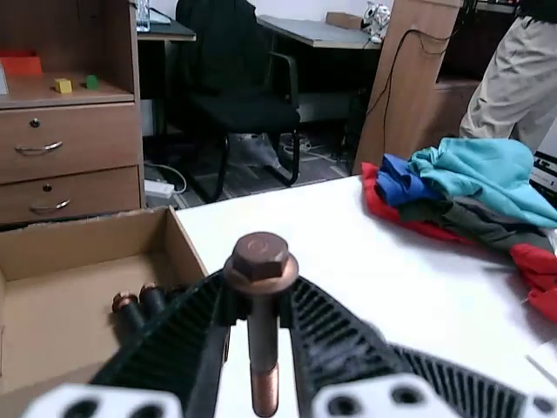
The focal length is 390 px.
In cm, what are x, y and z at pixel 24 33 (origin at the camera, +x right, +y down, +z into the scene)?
(-82.7, -57.0, 127.2)

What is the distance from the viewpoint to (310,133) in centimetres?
279.8

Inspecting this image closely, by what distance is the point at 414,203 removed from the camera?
0.483 metres

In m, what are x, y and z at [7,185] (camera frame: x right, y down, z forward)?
(-0.741, -0.065, 1.073)

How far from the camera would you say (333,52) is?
2506mm

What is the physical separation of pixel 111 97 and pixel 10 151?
0.298m

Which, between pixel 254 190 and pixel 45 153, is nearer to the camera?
pixel 45 153

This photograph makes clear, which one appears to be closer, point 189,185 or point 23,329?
point 23,329

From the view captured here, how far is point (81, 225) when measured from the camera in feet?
1.173

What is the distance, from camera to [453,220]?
446 mm

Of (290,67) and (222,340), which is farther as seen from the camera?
(290,67)

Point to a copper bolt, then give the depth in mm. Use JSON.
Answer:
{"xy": [262, 325], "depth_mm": 124}

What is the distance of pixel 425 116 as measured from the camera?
1.829 m

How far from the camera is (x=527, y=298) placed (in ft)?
1.356

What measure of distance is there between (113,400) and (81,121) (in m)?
1.185

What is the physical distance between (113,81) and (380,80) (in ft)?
4.290

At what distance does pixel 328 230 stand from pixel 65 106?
0.911 metres

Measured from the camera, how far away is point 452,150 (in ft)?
1.832
